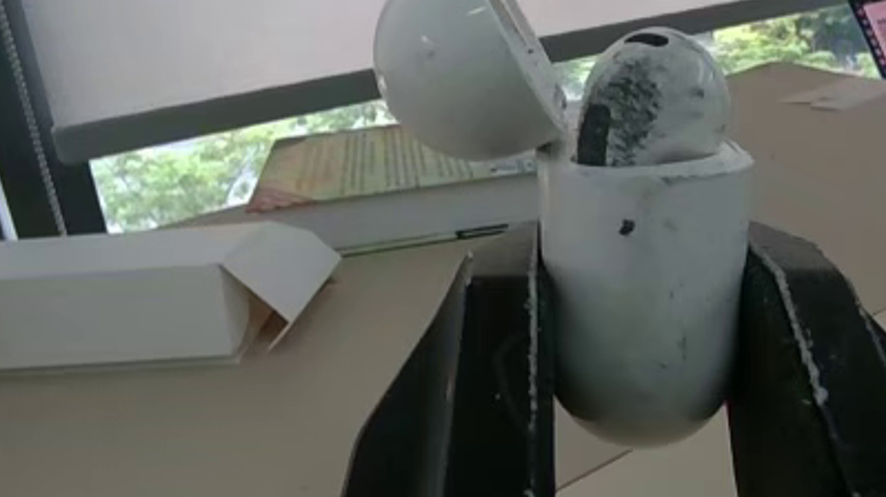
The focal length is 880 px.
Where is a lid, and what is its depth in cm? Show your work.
Pixel: (462, 49)
Opposite edges: (389, 109), (530, 25)
Span in pixels = √((530 - 389)² + (109 - 25)²) = 164 px
True span ≈ 1.6 cm
Distance = focal length × true span / span in pixels = 880 × 1.6 / 164 = 8.6 cm
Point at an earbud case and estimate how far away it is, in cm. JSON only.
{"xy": [642, 271], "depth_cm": 7.7}
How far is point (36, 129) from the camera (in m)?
0.64
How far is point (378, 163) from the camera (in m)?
0.53
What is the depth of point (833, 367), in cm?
6.9
